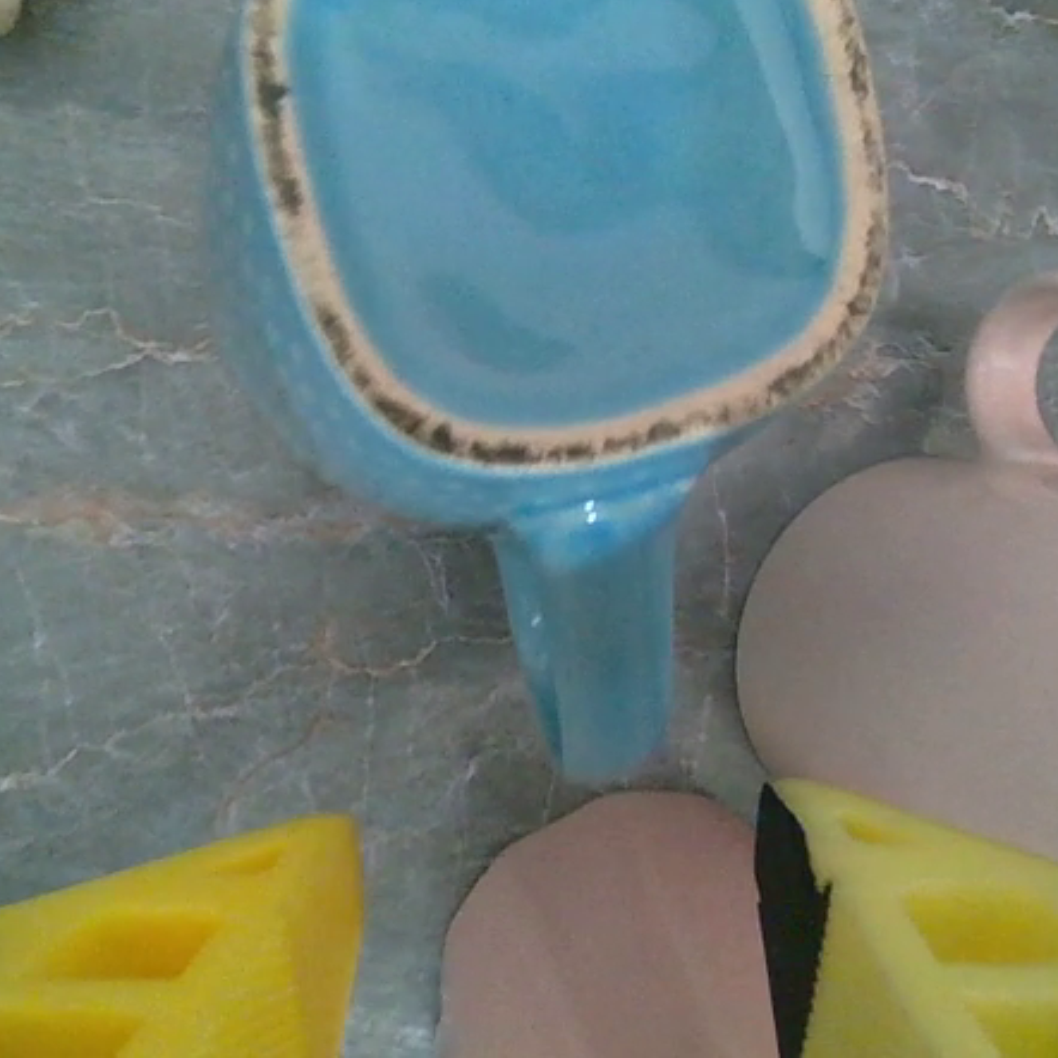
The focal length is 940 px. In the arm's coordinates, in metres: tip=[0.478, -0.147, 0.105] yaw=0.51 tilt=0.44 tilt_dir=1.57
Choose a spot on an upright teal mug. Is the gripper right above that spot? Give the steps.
Upright teal mug: pixel (568, 149)
Going straight down, the gripper lands at: (456, 637)
Offset right in the image: about -0.001 m
Offset up in the image: about 0.061 m
Image right, in the arm's axes = (cos(yaw), sin(yaw)) = (cos(0.51), sin(0.51)) = (0.873, 0.488)
Image up, in the arm's axes = (-sin(yaw), cos(yaw)) = (-0.488, 0.873)
Move = offset right * image right + offset up * image up = -0.001 * (0.873, 0.488) + 0.061 * (-0.488, 0.873) = (-0.031, 0.053) m
Target = tip + move = (0.478, -0.147) + (-0.031, 0.053) = (0.447, -0.094) m
Length of the move = sqrt((-0.031)^2 + 0.053^2) = 0.061 m
Lined up (within 0.02 m)? 0.061 >= 0.02, so no
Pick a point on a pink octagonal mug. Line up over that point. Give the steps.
Pink octagonal mug: pixel (606, 939)
Going straight down, the gripper lands at: (456, 637)
Offset right in the image: about 0.018 m
Offset up in the image: about -0.041 m
Image right, in the arm's axes = (cos(yaw), sin(yaw)) = (cos(0.51), sin(0.51)) = (0.873, 0.488)
Image up, in the arm's axes = (-sin(yaw), cos(yaw)) = (-0.488, 0.873)
Move = offset right * image right + offset up * image up = 0.018 * (0.873, 0.488) + (-0.041) * (-0.488, 0.873) = (0.036, -0.027) m
Target = tip + move = (0.478, -0.147) + (0.036, -0.027) = (0.514, -0.174) m
Length of the move = sqrt(0.036^2 + (-0.027)^2) = 0.045 m
Lined up before moving (within 0.02 m)? 0.045 >= 0.02, so no
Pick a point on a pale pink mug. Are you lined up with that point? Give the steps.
Pale pink mug: pixel (1035, 652)
Going straight down, the gripper lands at: (456, 637)
Offset right in the image: about 0.065 m
Offset up in the image: about 0.010 m
Image right, in the arm's axes = (cos(yaw), sin(yaw)) = (cos(0.51), sin(0.51)) = (0.873, 0.488)
Image up, in the arm's axes = (-sin(yaw), cos(yaw)) = (-0.488, 0.873)
Move = offset right * image right + offset up * image up = 0.065 * (0.873, 0.488) + 0.010 * (-0.488, 0.873) = (0.052, 0.040) m
Target = tip + move = (0.478, -0.147) + (0.052, 0.040) = (0.530, -0.107) m
Length of the move = sqrt(0.052^2 + 0.040^2) = 0.066 m
Lined up (within 0.02 m)? 0.066 >= 0.02, so no
